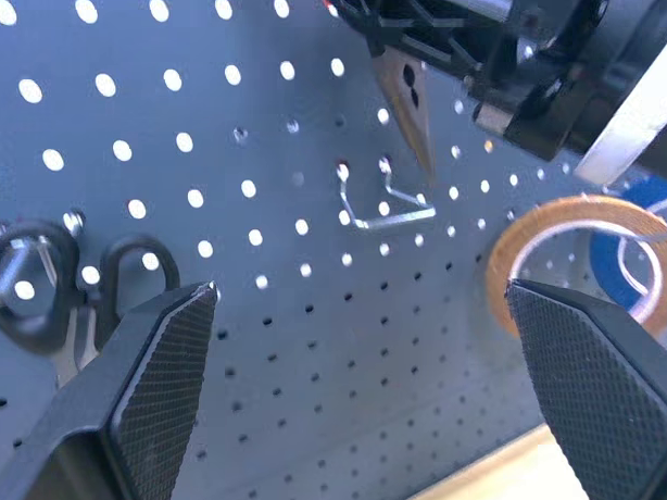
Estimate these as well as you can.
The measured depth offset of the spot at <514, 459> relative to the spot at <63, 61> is 21 centimetres.
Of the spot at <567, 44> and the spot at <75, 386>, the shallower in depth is the spot at <75, 386>.
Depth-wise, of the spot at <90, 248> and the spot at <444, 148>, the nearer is the spot at <90, 248>.
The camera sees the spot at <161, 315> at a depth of 8 centimetres.
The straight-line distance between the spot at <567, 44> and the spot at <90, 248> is 18 centimetres.
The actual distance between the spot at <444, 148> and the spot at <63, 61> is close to 18 centimetres.
